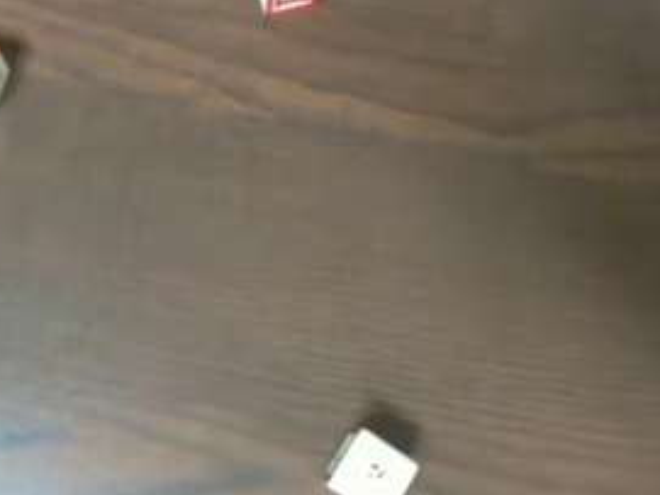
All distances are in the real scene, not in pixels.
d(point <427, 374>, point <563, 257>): 9.7cm
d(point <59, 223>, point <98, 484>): 13.0cm
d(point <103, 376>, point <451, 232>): 19.1cm
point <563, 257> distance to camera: 42.4cm
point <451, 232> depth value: 41.9cm
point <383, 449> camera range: 36.0cm
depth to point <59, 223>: 39.3cm
